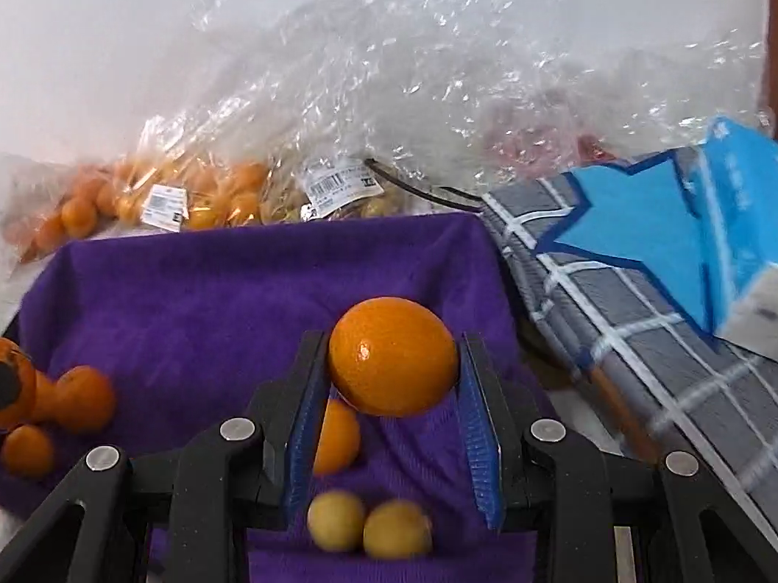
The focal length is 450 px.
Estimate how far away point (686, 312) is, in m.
0.193
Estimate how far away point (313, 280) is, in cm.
28.6
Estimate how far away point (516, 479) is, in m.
0.068
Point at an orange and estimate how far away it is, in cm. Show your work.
Pixel: (390, 353)
Edge pixels: (329, 357), (456, 357)
Size in pixels = 456 - 329 = 127 px
Real size ~ 3.1 cm
Distance from the camera = focal length * real size / size in pixels = 450 * 3.1 / 127 = 11.0 cm
